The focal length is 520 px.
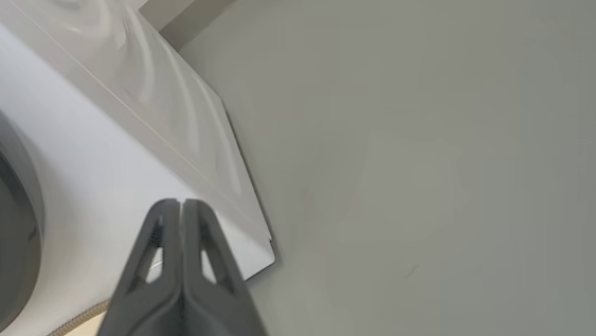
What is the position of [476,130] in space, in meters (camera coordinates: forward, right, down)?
(0.611, 0.184, -0.041)

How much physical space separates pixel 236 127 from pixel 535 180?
0.46 m

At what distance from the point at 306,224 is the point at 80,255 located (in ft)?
0.91

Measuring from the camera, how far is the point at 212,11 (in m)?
1.09

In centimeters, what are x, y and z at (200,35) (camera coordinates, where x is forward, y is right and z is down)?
(111.2, -20.9, -29.1)

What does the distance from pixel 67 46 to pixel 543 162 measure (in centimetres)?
45.8

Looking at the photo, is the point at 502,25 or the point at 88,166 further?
the point at 502,25

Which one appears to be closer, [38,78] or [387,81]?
[38,78]

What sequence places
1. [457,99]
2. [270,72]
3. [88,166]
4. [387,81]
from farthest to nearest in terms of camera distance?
1. [270,72]
2. [387,81]
3. [457,99]
4. [88,166]

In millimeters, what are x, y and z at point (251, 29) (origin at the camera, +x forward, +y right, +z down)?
(1047, -92, -281)

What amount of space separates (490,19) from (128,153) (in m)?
0.47

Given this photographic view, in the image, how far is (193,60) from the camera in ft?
3.58

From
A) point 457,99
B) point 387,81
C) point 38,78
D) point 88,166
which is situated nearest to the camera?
point 38,78

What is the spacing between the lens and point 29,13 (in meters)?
0.42

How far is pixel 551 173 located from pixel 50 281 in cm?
52.1

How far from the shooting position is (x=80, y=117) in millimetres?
438

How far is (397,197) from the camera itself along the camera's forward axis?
0.62 m

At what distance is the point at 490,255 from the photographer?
20.70 inches

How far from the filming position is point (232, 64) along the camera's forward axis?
1.00 m

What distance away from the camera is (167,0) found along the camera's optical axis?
1089 millimetres

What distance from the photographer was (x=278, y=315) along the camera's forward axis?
0.61 meters

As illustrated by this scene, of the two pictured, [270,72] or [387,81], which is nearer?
[387,81]

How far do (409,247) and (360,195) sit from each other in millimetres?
95
